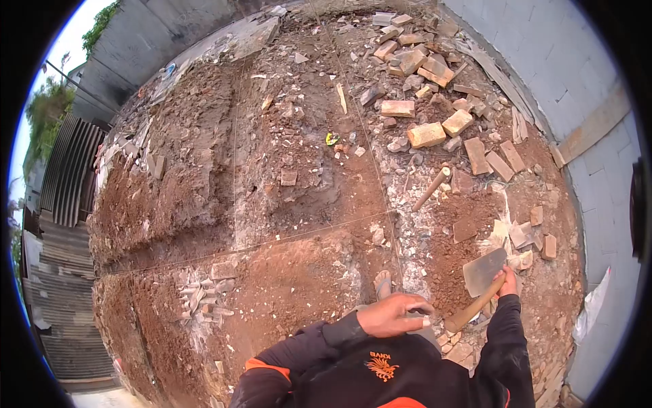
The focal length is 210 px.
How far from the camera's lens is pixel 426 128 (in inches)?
42.41

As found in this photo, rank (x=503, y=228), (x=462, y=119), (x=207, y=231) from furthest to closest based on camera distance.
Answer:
1. (x=207, y=231)
2. (x=462, y=119)
3. (x=503, y=228)

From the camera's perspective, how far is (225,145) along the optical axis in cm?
176.8

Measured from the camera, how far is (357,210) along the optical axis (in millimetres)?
1428

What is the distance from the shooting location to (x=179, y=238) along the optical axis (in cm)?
177.3

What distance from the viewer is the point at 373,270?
1.31 metres

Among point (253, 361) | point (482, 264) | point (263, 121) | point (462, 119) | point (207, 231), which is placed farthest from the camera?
point (207, 231)

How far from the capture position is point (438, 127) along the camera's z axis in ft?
3.44

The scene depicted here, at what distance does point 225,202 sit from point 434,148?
166.9 cm

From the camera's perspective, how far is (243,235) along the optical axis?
158.2 cm

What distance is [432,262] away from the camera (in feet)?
3.38

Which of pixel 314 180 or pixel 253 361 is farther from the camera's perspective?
pixel 314 180

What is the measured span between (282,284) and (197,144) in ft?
4.67

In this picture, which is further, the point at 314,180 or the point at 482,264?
the point at 314,180

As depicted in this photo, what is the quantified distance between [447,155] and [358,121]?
74.3 centimetres

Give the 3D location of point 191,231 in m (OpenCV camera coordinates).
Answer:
(-1.300, 0.209, 1.647)

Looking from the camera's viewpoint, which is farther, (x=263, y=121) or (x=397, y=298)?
(x=263, y=121)

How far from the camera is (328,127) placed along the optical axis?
5.117 ft

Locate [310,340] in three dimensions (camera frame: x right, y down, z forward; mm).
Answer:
(-33, 230, 315)

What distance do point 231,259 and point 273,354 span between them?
50.54 inches

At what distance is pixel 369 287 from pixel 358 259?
0.21 m

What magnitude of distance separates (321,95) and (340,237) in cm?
125.3

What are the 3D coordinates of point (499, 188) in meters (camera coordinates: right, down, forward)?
(1.038, -0.131, 0.956)
